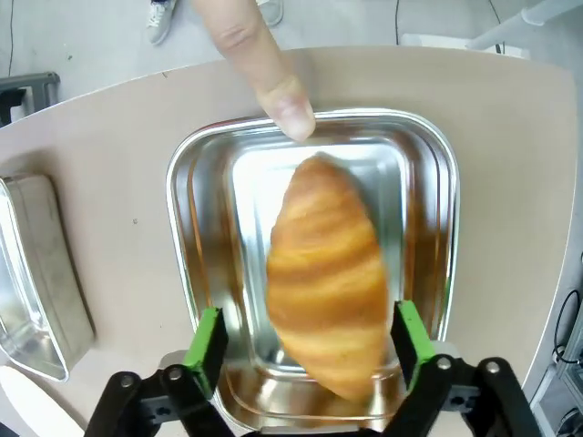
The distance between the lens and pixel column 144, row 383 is 9.4cm.
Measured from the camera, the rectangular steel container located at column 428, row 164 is 14.5cm away.
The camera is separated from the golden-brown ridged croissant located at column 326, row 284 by 14.7cm.
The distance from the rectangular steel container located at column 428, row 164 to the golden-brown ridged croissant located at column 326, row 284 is 7.4cm.
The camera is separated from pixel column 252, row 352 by 21.5cm.
